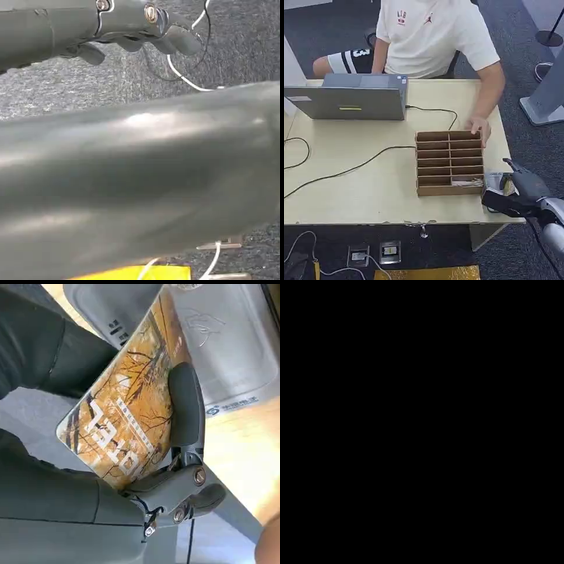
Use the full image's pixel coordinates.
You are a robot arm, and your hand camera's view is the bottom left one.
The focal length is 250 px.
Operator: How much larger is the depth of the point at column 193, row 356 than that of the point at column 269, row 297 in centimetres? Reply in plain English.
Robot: Estimated 2.4 centimeters.
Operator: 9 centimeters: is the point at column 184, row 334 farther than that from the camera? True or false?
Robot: True
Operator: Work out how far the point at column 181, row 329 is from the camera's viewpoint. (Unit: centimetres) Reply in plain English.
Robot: Estimated at 13.2 centimeters.
